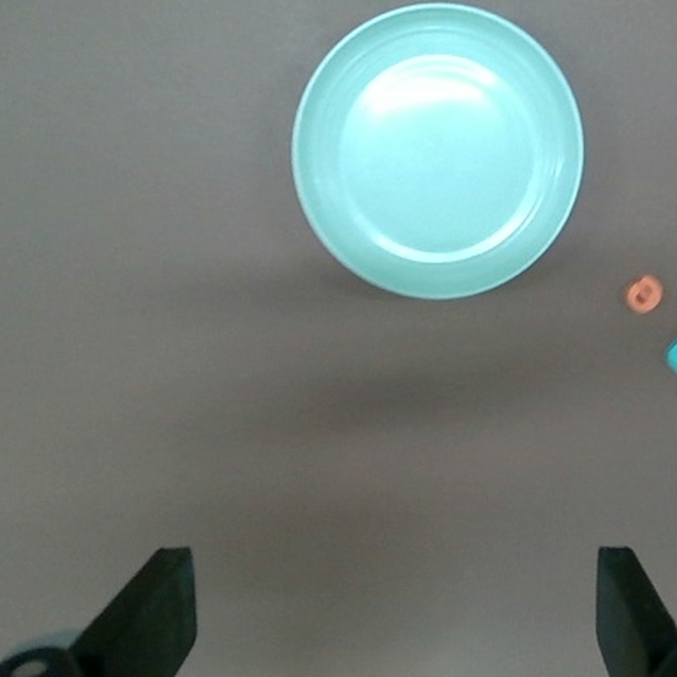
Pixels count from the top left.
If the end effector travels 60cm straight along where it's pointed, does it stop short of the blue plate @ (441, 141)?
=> No.
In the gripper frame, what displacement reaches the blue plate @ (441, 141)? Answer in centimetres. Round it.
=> Shift 1cm right, 15cm up and 33cm forward.
